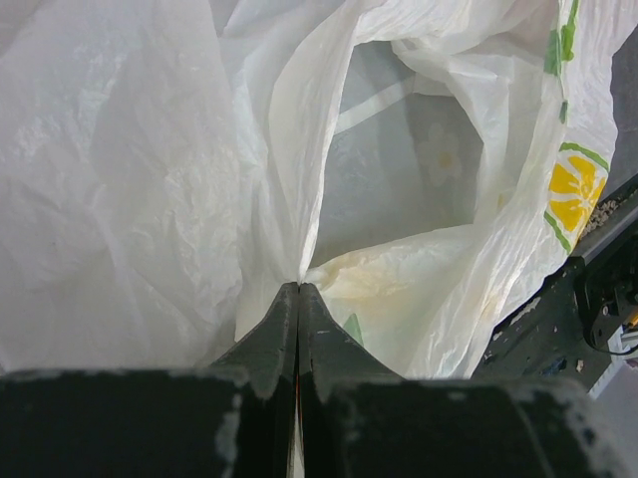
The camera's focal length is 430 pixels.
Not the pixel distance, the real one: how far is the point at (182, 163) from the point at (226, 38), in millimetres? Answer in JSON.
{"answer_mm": 56}

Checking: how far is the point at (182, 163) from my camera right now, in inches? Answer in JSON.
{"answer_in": 6.4}

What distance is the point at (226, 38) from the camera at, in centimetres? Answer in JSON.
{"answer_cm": 17.4}

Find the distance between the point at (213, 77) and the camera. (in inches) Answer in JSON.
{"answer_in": 6.6}

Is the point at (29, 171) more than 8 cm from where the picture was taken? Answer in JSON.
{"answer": true}

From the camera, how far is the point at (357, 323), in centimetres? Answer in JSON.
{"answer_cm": 19.2}

